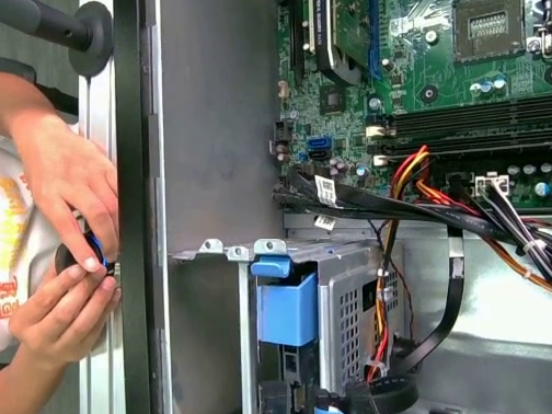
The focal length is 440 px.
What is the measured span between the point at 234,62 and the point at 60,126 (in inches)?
11.58

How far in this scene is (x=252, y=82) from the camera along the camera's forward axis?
0.329m

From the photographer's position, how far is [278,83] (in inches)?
13.99

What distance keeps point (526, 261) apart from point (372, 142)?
13.0 cm

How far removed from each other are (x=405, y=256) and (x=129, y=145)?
20.8 cm

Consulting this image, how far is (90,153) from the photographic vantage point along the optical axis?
0.477m

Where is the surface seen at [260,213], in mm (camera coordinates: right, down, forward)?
(-12, 5, 333)

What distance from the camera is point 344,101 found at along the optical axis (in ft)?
1.070

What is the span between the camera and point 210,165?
0.289 m

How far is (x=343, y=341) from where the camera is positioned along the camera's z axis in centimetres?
21.6

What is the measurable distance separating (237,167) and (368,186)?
0.096 m

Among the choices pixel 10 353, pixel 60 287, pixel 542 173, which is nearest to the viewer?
pixel 542 173

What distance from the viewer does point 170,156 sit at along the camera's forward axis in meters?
0.250

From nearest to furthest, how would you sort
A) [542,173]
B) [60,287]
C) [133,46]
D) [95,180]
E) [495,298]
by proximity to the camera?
[133,46] → [542,173] → [495,298] → [60,287] → [95,180]

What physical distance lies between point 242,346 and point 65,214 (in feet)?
0.983

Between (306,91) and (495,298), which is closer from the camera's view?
(495,298)

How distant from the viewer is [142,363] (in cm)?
21.8

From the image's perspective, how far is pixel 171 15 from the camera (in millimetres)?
233

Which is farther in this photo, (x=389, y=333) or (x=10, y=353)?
(x=10, y=353)

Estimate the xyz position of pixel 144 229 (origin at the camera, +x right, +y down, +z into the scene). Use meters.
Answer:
(-0.065, 0.011, 0.217)

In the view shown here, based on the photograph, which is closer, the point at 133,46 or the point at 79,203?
the point at 133,46

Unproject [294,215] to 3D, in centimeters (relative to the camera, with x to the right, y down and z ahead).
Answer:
(1.5, 0.7, 35.7)

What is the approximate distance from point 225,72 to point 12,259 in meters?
0.525
